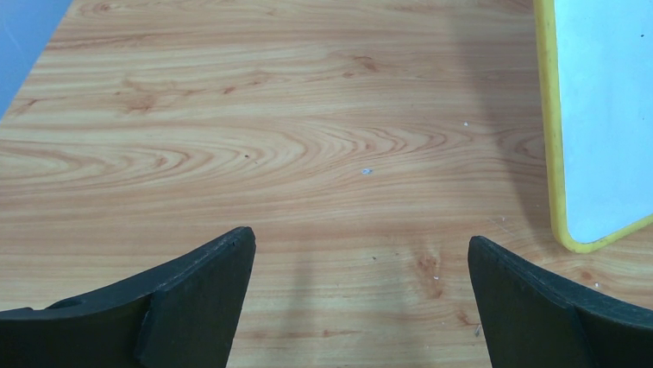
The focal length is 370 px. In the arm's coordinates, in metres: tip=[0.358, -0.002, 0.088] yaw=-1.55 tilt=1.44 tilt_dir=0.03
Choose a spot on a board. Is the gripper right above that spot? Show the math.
Board: pixel (629, 36)
Where the gripper would land: (368, 297)
Error right in the picture ~ 0.113 m
Error up in the picture ~ 0.076 m
Picture right, in the arm's axes = (cos(yaw), sin(yaw)) = (cos(-1.55), sin(-1.55)) = (0.021, -1.000)
Picture up, in the arm's axes = (-sin(yaw), cos(yaw)) = (1.000, 0.021)
Move = error right * picture right + error up * picture up = 0.113 * (0.021, -1.000) + 0.076 * (1.000, 0.021) = (0.078, -0.111) m
New position = tip + move = (0.358, -0.002) + (0.078, -0.111) = (0.436, -0.113) m
Length of the move = sqrt(0.078**2 + (-0.111)**2) = 0.136 m
Lined up (within 0.02 m)? 0.136 >= 0.02, so no
